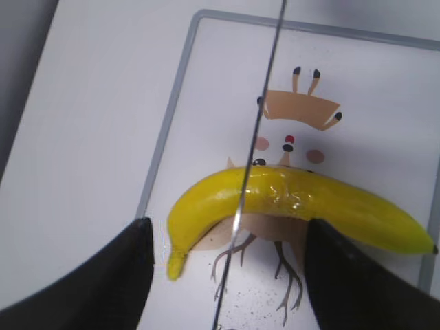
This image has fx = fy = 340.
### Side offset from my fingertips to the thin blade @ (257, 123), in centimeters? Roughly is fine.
right 3

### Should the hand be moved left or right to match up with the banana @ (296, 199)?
right

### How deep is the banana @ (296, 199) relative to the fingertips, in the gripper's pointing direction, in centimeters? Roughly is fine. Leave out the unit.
11

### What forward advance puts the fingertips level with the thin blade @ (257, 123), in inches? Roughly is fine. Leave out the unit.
7

